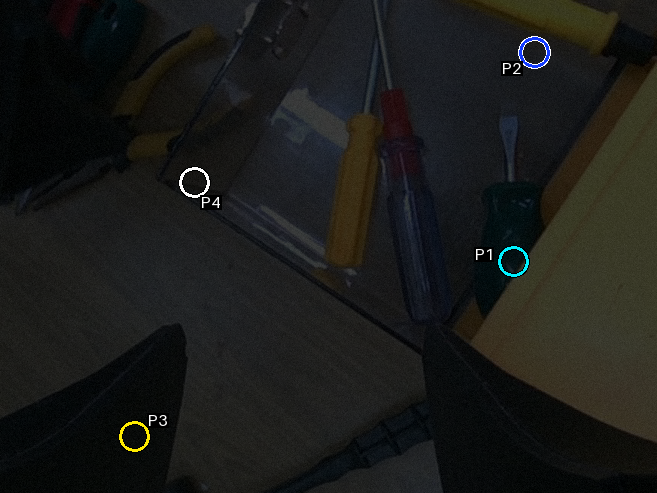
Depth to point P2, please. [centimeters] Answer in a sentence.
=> Point P2 sits 33.8 centimetres from the camera.
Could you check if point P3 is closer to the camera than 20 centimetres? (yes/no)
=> Yes
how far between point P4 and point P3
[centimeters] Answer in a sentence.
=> Going straight from point P4 to point P3 covers 16.6 centimetres.
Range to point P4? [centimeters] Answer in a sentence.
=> From the lens, point P4 is about 26.1 centimetres away.
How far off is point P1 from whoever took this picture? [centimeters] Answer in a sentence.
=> From the viewpoint of this photo, point P1 is 23.4 centimetres away.
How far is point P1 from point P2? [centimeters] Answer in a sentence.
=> Taking depth into account, point P1 and point P2 are 16.2 centimetres apart.
